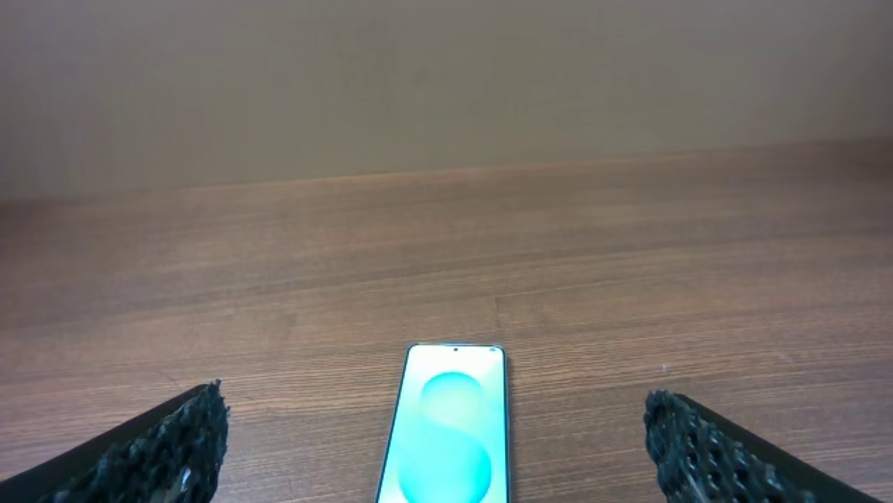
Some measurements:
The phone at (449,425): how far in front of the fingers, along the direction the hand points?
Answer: Around 0.129 m.
